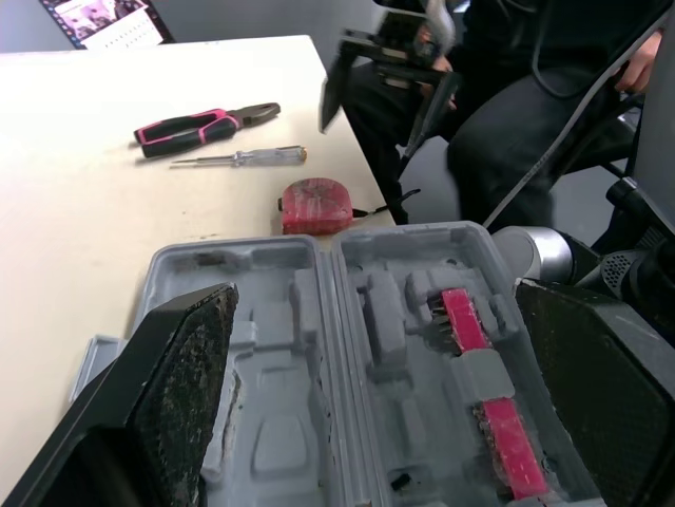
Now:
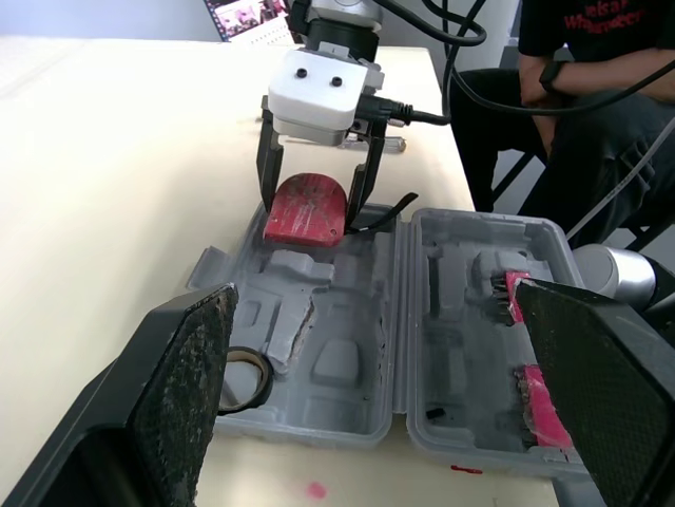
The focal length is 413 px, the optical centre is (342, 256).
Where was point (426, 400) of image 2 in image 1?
[388, 470]
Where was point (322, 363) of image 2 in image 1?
[262, 453]
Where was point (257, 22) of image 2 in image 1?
[113, 19]
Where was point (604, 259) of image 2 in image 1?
[524, 242]
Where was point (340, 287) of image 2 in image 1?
[266, 347]
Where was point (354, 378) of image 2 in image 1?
[303, 463]
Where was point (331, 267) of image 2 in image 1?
[252, 325]
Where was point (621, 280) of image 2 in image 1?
[543, 261]
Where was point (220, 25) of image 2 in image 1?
[67, 27]
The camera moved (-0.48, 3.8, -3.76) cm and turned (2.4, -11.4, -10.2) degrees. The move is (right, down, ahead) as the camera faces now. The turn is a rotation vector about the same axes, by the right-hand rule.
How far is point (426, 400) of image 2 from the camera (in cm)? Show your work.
Same point in image 1: (388, 470)
Lens distortion: small
Without the rotation = (388, 470) rotated by (-2.4, 11.4, 10.2) degrees = (432, 513)
Parallax in y = 513 − 400 = 113 px
Pixels from centre = 513 − 256 = 257 px
Depth = (focal length × move down − pixels from centre × move ahead) ÷ parallax = (413 × 3.8 − 257 × (-3.76)) ÷ 113 = (1569.4 − (-966.32)) ÷ 113 = 2535.72 ÷ 113 = 22.4 cm
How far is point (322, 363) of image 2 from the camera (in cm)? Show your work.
Same point in image 1: (262, 453)
Lens distortion: small
Without the rotation = (262, 453) rotated by (-2.4, 11.4, 10.2) degrees = (309, 459)
Parallax in y = 459 − 363 = 96 px
Pixels from centre = 459 − 256 = 203 px
Depth = (focal length × move down − pixels from centre × move ahead) ÷ parallax = (413 × 3.8 − 203 × (-3.76)) ÷ 96 = (1569.4 − (-763.28)) ÷ 96 = 2332.68 ÷ 96 = 24.3 cm
